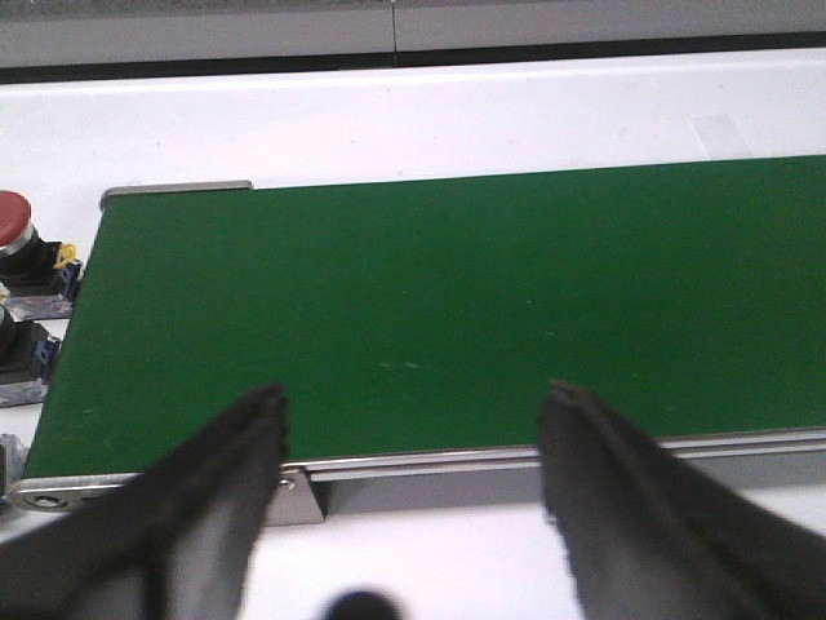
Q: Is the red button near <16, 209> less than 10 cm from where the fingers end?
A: no
